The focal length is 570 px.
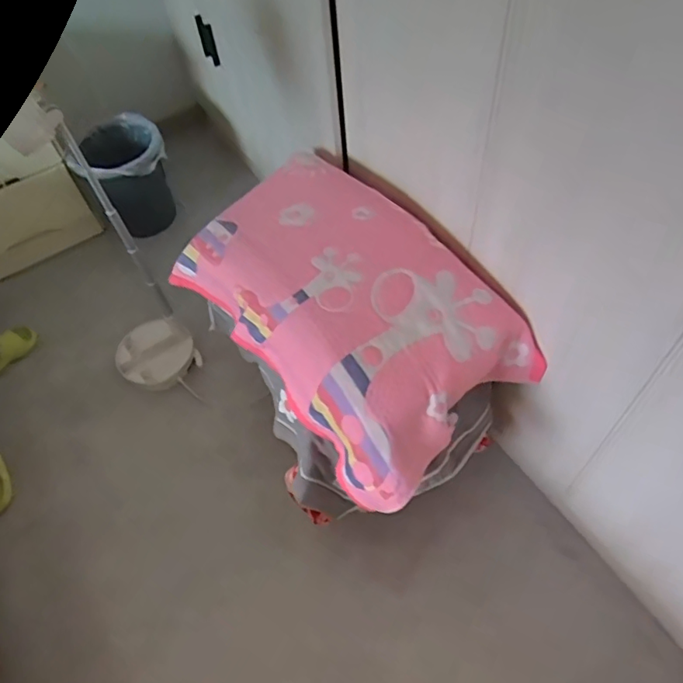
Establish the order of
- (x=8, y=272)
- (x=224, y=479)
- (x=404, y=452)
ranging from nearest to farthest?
(x=404, y=452) < (x=224, y=479) < (x=8, y=272)

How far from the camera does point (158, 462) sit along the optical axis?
4.526 ft

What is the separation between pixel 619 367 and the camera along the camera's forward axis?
80.0 cm

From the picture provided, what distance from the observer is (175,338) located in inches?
59.07

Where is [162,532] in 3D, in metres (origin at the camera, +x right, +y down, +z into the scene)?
(-0.411, 0.438, 1.300)

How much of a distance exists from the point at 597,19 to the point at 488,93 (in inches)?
7.17

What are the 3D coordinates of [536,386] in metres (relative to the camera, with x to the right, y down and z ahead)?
(0.357, 0.083, 1.036)

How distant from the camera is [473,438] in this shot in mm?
1135

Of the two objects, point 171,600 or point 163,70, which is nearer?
point 171,600

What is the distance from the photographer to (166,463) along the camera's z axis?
1375 mm

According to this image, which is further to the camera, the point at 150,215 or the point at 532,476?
the point at 150,215

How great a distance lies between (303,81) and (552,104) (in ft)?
1.945

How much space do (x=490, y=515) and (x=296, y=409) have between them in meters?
0.582

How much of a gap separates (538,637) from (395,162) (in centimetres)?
101.1

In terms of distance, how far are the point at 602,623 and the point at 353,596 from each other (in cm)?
51.9

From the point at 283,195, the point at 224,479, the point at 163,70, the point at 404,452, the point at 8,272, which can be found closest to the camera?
the point at 404,452

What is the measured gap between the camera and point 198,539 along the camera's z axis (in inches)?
51.48

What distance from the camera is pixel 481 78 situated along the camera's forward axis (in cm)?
74.7

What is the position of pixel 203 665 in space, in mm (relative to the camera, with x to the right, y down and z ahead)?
(-282, 662, 1157)

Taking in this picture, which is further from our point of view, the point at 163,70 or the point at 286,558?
the point at 163,70

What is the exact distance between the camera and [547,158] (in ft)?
2.578

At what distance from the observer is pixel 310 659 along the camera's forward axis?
3.882ft

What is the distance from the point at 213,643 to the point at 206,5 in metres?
1.494
